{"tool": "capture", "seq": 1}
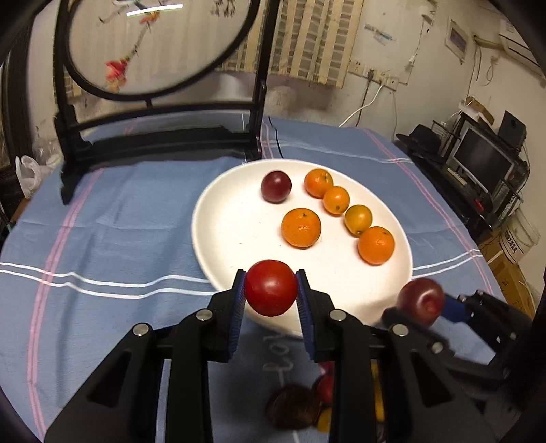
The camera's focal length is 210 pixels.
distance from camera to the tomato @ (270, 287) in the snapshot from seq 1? 10.2 centimetres
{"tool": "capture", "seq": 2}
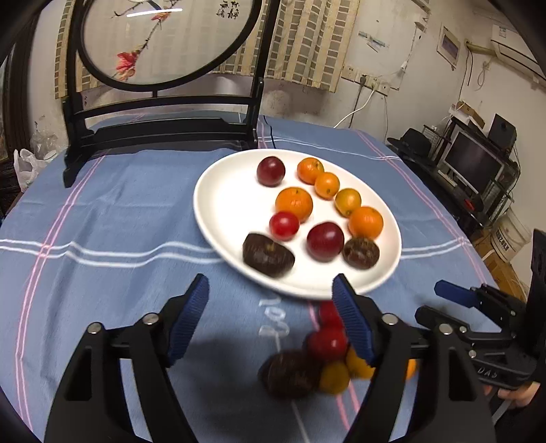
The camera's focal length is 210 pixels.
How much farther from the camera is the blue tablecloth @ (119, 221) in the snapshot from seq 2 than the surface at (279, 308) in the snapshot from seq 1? 9.9 centimetres
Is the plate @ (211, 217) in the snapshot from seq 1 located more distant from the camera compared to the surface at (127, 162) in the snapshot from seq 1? no
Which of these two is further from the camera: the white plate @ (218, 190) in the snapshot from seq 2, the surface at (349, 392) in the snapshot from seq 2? the white plate @ (218, 190) in the snapshot from seq 2
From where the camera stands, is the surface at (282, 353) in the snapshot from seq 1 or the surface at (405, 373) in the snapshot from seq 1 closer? the surface at (405, 373) in the snapshot from seq 1
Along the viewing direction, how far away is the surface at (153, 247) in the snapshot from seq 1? 20.6 centimetres
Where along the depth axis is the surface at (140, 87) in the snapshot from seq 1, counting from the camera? 21.1 centimetres
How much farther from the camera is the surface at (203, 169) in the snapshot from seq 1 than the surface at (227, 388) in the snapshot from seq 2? 20.3 centimetres
